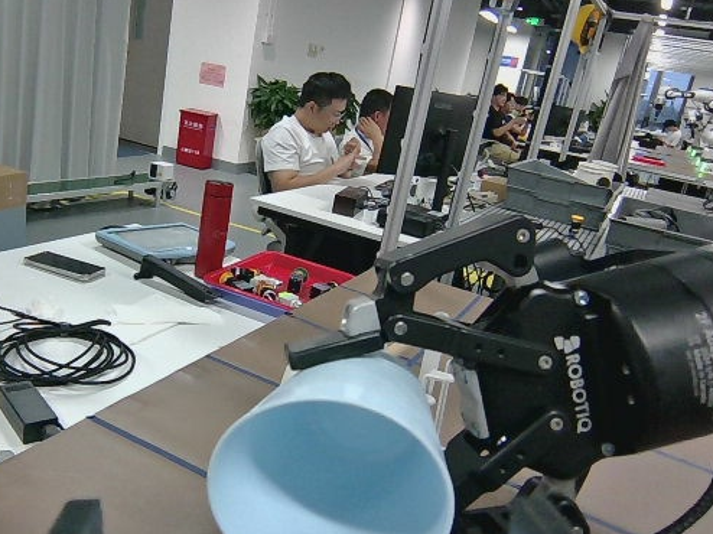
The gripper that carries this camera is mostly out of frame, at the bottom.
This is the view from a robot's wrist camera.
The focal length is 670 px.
The lateral move that lines the hand up with the light-blue cup @ (332, 488) is 1.8 cm right.
The remaining forward travel before the fingers are even with the light-blue cup @ (332, 488) is 11.8 cm.
